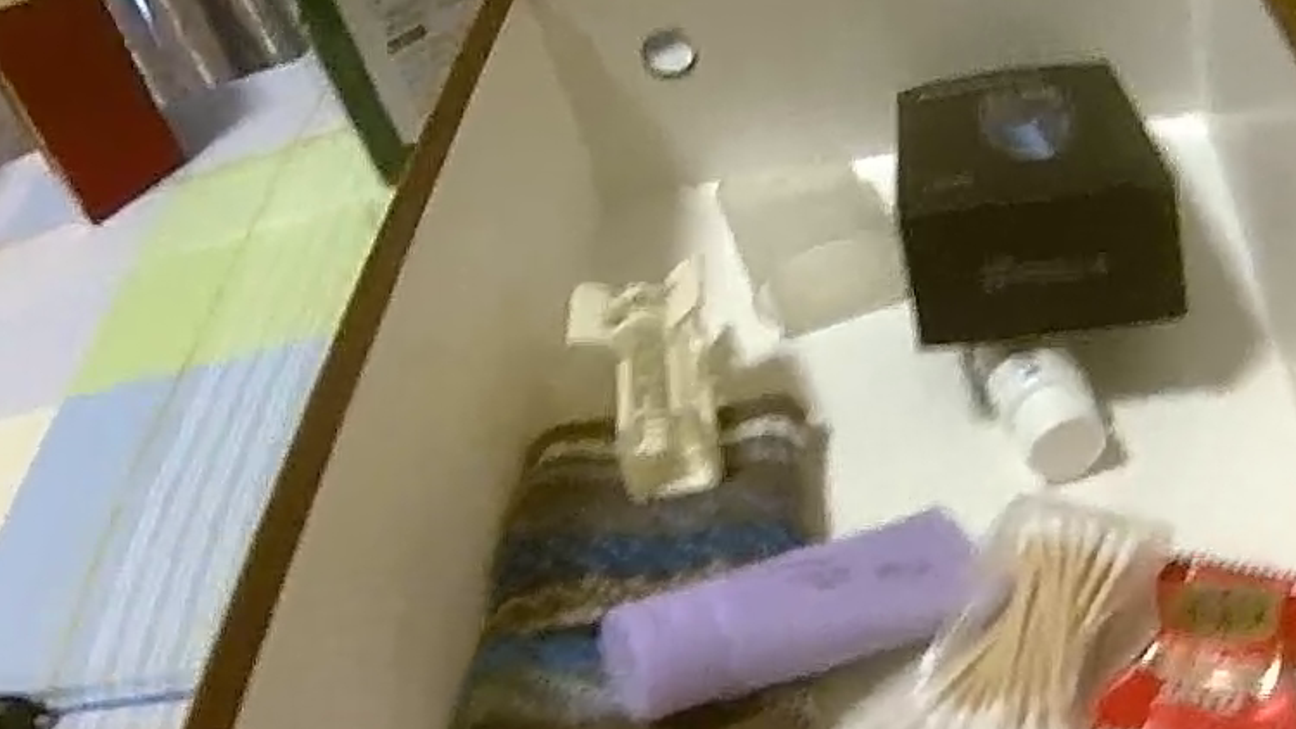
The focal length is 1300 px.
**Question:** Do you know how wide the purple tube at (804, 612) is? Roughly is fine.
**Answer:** approximately 3 centimetres

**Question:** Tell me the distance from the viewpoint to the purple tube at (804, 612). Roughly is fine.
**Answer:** approximately 32 centimetres

